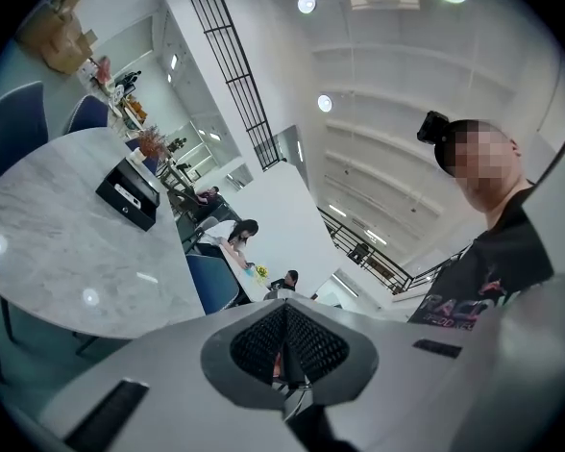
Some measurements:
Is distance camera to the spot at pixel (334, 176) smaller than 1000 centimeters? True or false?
True
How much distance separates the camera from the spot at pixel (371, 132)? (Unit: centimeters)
Approx. 381.6 centimeters
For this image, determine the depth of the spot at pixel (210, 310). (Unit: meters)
Approx. 0.533 meters
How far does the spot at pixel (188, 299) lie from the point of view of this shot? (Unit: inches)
Approx. 16.1 inches
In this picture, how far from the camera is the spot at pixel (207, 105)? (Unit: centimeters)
Approx. 311.5 centimeters
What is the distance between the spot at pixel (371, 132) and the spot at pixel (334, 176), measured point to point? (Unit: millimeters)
Approx. 2659 millimeters
